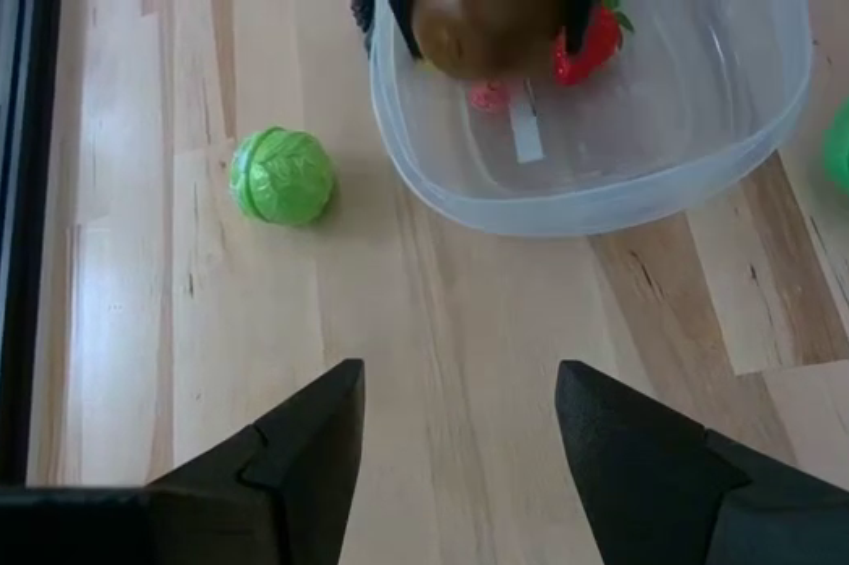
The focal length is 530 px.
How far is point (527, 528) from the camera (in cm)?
21.0
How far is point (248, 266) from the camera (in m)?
0.28
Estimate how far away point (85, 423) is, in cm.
28.2
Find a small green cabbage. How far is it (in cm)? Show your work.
Location: (282, 175)
Edge pixels: (230, 166), (335, 187)
Span in pixels = √((335 − 230)² + (187 − 166)²) = 107 px
True span ≈ 5.2 cm
Depth = focal length × true span ÷ span in pixels = 530 × 5.2 ÷ 107 = 25.8 cm
